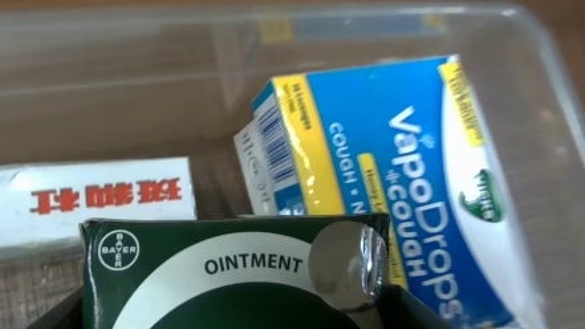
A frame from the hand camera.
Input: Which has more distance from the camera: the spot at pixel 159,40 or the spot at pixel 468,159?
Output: The spot at pixel 159,40
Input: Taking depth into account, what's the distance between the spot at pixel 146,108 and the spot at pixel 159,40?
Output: 1.5 inches
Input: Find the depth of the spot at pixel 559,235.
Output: 11.1 inches
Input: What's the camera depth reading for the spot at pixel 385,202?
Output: 5.5 inches
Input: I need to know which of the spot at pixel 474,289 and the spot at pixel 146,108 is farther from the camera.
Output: The spot at pixel 146,108
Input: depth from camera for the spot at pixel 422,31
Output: 6.2 inches
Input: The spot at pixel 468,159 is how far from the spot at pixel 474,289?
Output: 1.7 inches
